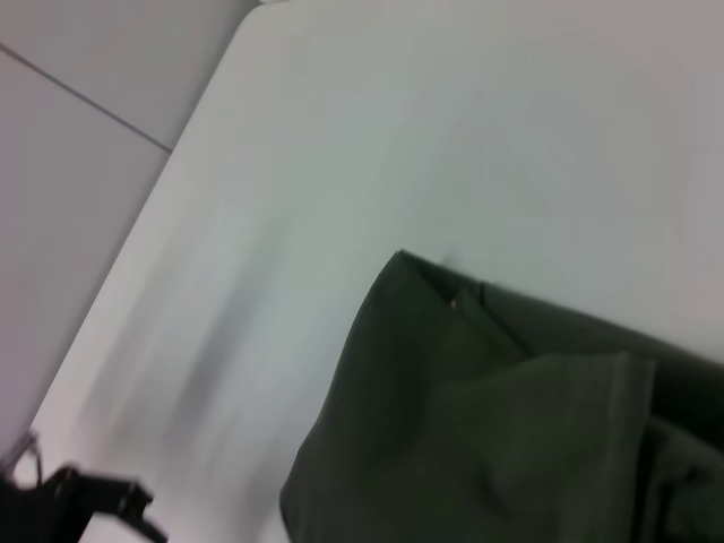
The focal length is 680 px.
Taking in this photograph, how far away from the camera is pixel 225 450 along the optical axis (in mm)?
532

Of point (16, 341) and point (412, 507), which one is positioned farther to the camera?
point (16, 341)

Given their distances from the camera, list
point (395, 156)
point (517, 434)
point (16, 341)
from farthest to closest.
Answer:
point (16, 341) → point (395, 156) → point (517, 434)

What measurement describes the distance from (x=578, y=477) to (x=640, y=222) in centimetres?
13.7

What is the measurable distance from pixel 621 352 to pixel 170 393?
413 millimetres

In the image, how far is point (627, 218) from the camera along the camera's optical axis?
373mm

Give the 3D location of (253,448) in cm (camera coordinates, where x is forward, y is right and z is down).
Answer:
(51.2, -8.5, 13.1)

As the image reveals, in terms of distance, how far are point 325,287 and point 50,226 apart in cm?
39.3

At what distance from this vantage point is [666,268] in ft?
1.136

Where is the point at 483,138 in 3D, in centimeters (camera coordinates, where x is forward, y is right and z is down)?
(47.6, 8.0, -9.3)

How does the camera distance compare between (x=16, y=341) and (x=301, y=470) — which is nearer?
(x=301, y=470)

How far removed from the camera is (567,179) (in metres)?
0.410

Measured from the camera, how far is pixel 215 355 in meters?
0.591

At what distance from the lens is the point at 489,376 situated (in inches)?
15.26

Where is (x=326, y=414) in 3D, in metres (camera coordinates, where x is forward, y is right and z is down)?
(0.454, -0.028, 0.094)

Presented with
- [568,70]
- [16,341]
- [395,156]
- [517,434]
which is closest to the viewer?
[517,434]

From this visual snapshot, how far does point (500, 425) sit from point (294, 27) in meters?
0.521

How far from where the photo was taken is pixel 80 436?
2.261ft

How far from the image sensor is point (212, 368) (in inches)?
23.13

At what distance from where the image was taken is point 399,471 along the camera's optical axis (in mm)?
401

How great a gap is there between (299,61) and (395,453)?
44.0 centimetres

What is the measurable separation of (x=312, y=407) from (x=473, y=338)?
143 millimetres

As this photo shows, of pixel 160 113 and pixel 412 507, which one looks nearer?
pixel 412 507
